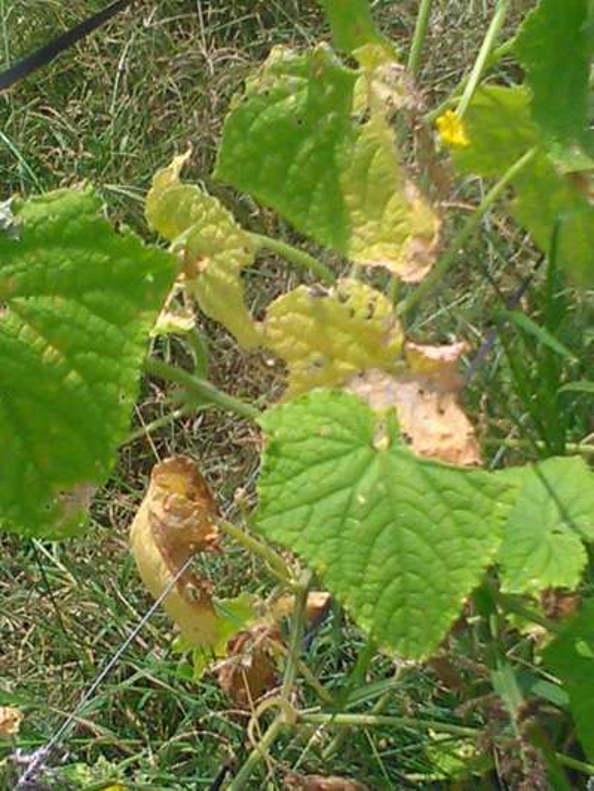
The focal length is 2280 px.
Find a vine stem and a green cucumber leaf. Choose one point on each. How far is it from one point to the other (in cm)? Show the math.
Vine stem: pixel (287, 684), depth ≈ 118.1 cm
Green cucumber leaf: pixel (377, 518), depth ≈ 107.5 cm
Gap across the image ≈ 10.2 cm
Depth gap = 118.1 - 107.5 = 10.6 cm
Distance = sqrt(gap across the image^2 + depth gap^2) = sqrt(10.2^2 + 10.6^2) = 14.7 cm
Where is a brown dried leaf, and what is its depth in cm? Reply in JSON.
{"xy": [175, 543], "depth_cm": 115.9}
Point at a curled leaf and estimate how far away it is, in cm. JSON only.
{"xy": [328, 163], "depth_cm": 113.8}
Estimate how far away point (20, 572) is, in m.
1.573
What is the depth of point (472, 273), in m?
1.582
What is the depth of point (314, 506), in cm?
107.5
